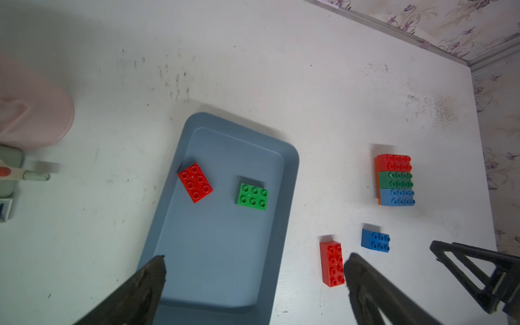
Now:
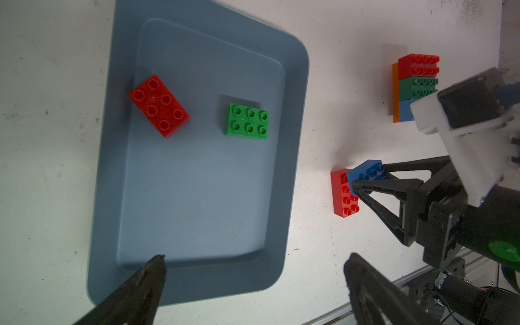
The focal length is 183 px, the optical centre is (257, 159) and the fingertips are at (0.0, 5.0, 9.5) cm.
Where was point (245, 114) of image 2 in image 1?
[251, 192]
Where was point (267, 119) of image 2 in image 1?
[266, 196]
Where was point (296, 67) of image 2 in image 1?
[291, 160]
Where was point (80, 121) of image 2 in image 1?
[145, 187]
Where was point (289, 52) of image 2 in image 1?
[286, 150]
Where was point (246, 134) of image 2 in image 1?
[250, 205]
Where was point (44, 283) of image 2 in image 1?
[91, 301]
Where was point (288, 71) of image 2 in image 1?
[286, 161]
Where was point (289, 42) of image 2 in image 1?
[284, 145]
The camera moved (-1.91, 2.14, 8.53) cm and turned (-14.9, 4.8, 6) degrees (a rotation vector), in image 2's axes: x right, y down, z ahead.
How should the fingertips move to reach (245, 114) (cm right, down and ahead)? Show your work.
Match in image 1: (251, 192)
Lens distortion: small, but non-square pixels can throw off triangulation
Depth ≈ 20.7 cm
Right of the camera ≈ -1.3 cm
Down from the camera ≈ -4.8 cm
Offset = (right, down, depth) − fingertips = (-1.3, -4.8, 20.7) − (0.0, 5.0, 9.5) = (-1.3, -9.8, 11.2) cm
Between the fingers? no
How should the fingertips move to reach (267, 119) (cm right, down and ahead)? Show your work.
Match in image 1: (266, 196)
Lens distortion: small, but non-square pixels can throw off triangulation
Depth ≈ 21.4 cm
Right of the camera ≈ 1.2 cm
Down from the camera ≈ -4.4 cm
Offset = (right, down, depth) − fingertips = (1.2, -4.4, 21.4) − (0.0, 5.0, 9.5) = (1.2, -9.4, 11.9) cm
Between the fingers? no
